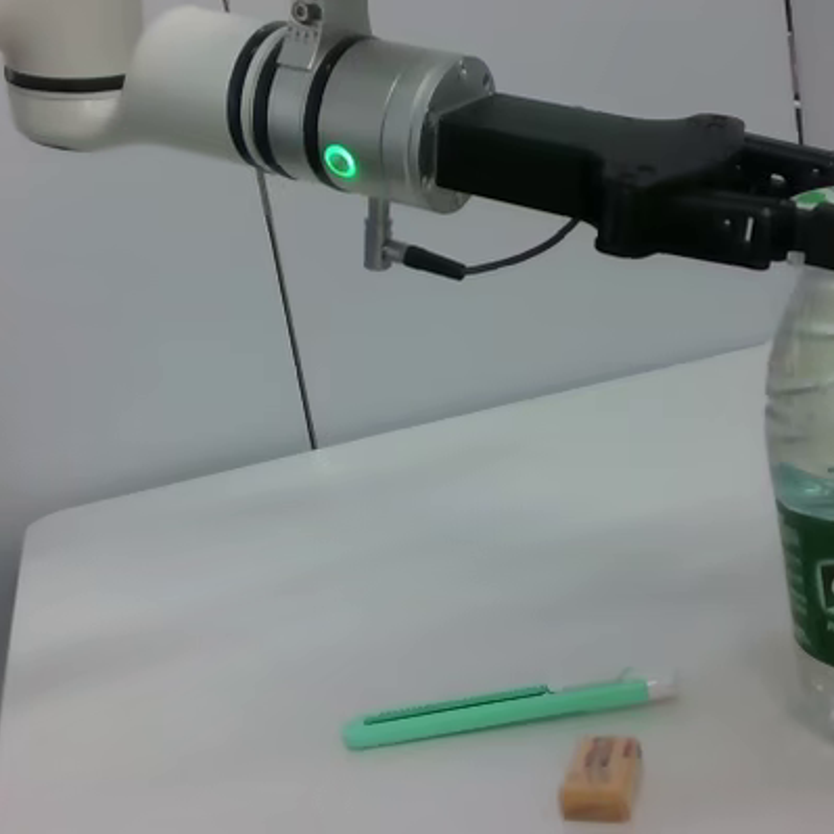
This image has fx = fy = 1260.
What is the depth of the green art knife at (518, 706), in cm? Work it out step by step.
Actual size ≈ 12.5 cm
Edge pixels: (342, 734), (667, 684)
Size in pixels = √((667 - 342)² + (734 - 684)²) = 329 px
Depth = focal length · actual size / size in pixels = 1260 · 12.5 / 329 = 47.9 cm
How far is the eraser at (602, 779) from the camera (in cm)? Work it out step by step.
Actual size ≈ 2.3 cm
Edge pixels: (565, 779), (636, 779)
Size in pixels = 636 - 565 = 71 px
Depth = focal length · actual size / size in pixels = 1260 · 2.3 / 71 = 40.8 cm
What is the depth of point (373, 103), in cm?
42.4
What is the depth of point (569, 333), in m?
0.935
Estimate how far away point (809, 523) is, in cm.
41.2
